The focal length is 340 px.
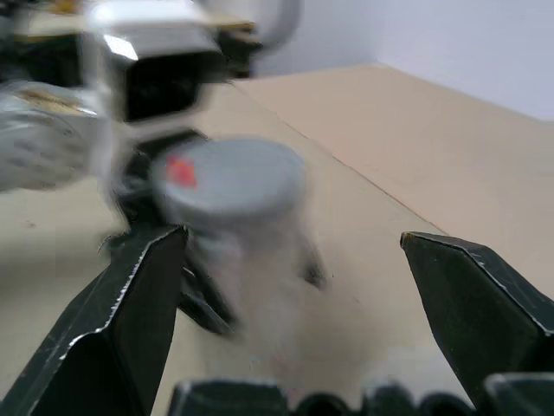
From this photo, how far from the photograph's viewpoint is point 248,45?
161 millimetres

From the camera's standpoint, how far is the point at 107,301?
0.061 meters

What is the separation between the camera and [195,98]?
15.3 centimetres

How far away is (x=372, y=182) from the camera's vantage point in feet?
1.251

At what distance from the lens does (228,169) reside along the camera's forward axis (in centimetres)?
11.0

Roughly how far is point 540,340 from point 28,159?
0.226 metres

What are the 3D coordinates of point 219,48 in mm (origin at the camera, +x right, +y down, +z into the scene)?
(-25, -72, 153)

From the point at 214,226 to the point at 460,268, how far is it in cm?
6.5

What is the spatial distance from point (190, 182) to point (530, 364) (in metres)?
0.090

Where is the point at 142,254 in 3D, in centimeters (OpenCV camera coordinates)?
(-2.8, 1.0, 7.3)

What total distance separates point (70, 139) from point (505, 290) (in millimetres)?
207

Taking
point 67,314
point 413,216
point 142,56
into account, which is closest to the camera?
point 67,314

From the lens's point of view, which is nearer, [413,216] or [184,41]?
[184,41]

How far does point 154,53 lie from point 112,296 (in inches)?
3.81

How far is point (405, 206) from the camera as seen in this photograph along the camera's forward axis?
346 mm

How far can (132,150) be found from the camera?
0.163 m

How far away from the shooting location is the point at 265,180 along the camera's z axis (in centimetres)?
10.6

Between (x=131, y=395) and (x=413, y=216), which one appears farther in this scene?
(x=413, y=216)

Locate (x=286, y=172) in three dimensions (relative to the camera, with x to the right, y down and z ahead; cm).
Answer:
(0.4, -1.1, 11.1)

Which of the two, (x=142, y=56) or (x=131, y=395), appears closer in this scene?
(x=131, y=395)

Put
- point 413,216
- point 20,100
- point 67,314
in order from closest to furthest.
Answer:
1. point 67,314
2. point 20,100
3. point 413,216

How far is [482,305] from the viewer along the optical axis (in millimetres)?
68

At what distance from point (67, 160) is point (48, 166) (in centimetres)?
1.0
